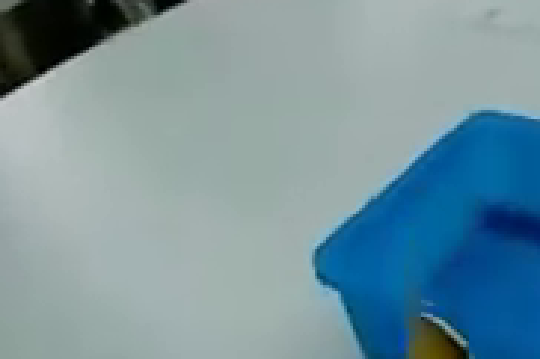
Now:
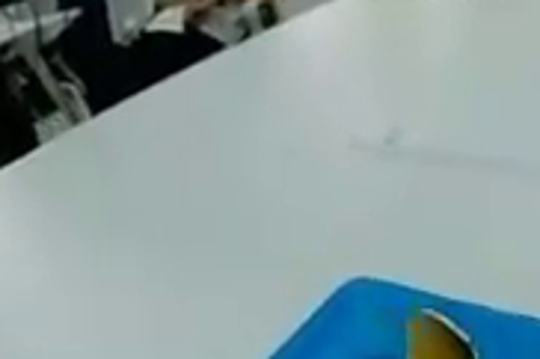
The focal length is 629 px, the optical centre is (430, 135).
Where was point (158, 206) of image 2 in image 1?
[244, 78]
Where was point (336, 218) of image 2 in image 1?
[437, 84]
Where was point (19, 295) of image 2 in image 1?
[91, 164]
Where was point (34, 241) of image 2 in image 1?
[108, 116]
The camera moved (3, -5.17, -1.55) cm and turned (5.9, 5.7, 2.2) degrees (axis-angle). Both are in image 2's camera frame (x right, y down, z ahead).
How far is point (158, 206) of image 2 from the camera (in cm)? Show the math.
Match in image 1: (244, 78)
Lens distortion: too large to triangulate
Depth by eye ~ 52.3 cm
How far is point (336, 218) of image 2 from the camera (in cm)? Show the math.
Match in image 1: (437, 84)
Lens distortion: small
Corrected for the turn = (437, 84) rotated by (-5.9, -5.7, -2.2) degrees = (374, 150)
Disparity in y = 150 - 218 = -68 px
Pixels from centre = 150 - 135 = 15 px
Depth = (focal length * move down - pixels from centre * move ahead) / disparity = (629 * (-5.17) - 15 * (-1.55)) / (-68) = (-3251.93 - (-23.25)) / (-68) = -3228.68 / (-68) = 47.5 cm
